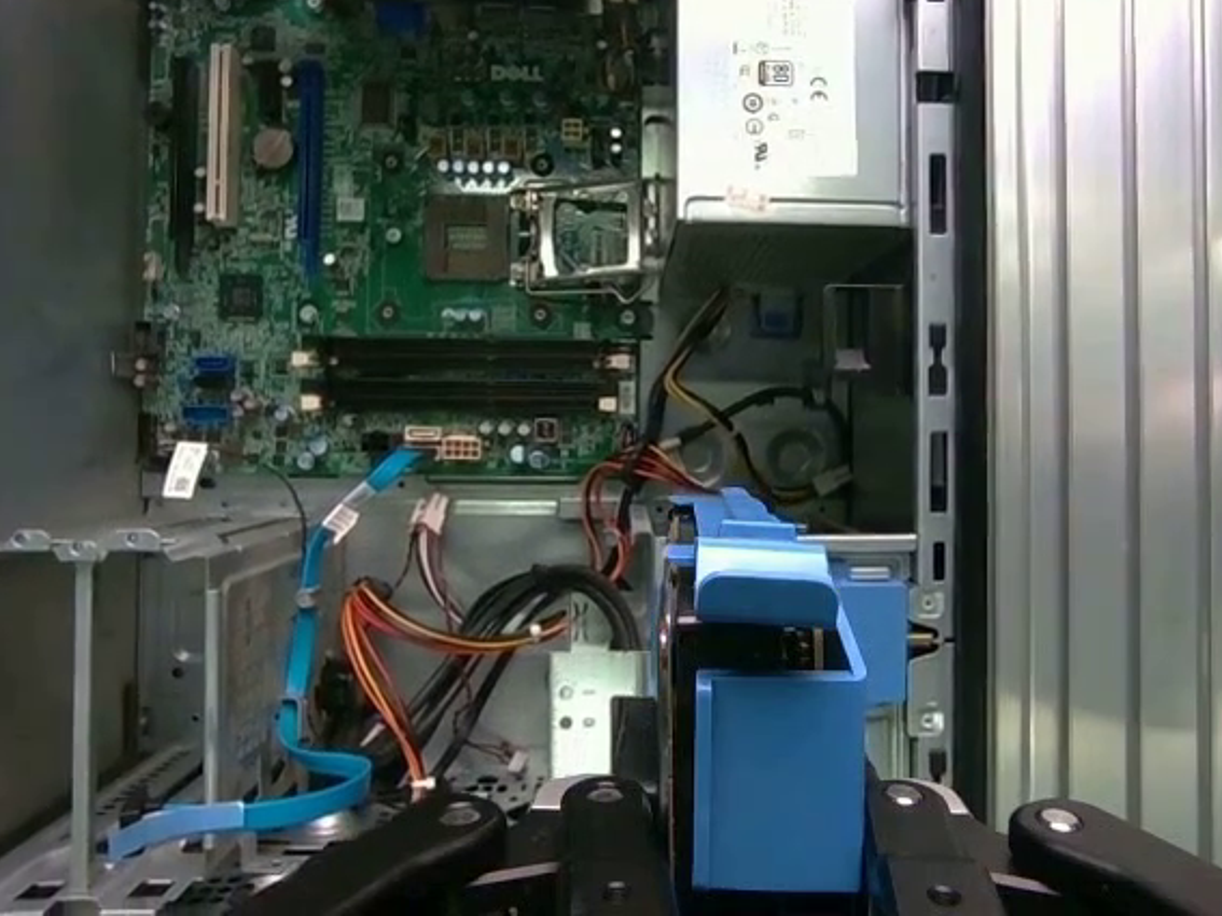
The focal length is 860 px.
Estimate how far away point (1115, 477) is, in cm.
46.1
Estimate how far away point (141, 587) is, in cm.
42.4
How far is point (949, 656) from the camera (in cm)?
28.0
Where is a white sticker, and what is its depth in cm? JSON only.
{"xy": [182, 479], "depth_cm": 35.6}
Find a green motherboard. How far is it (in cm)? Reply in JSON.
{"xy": [350, 307], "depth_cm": 42.2}
